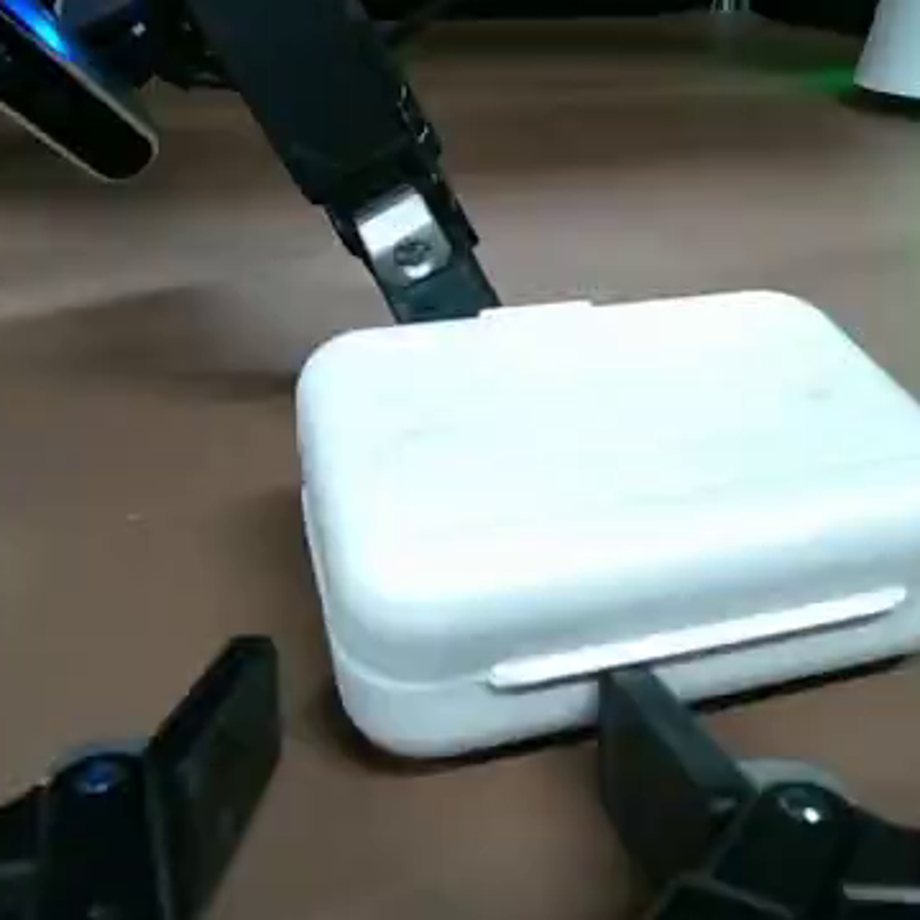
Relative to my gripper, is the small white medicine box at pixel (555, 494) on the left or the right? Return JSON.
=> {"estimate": "right"}
